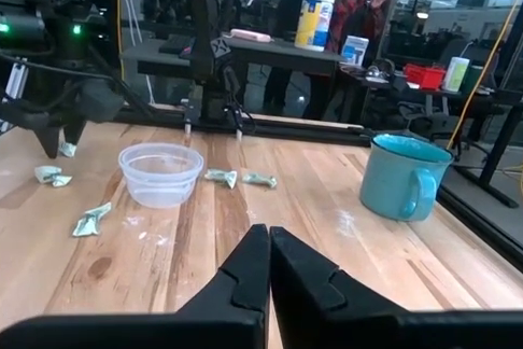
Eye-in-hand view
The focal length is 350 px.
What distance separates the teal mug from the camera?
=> 45.6 cm.
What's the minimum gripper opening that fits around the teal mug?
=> 9.5 cm.
